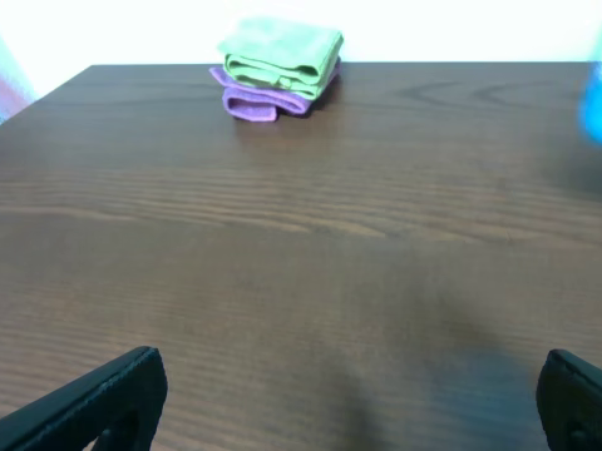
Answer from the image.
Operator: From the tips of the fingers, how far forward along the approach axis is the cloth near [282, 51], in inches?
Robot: 16.7 inches
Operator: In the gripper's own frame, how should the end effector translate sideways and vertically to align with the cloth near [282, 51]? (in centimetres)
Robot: left 7.3 centimetres / up 4.8 centimetres
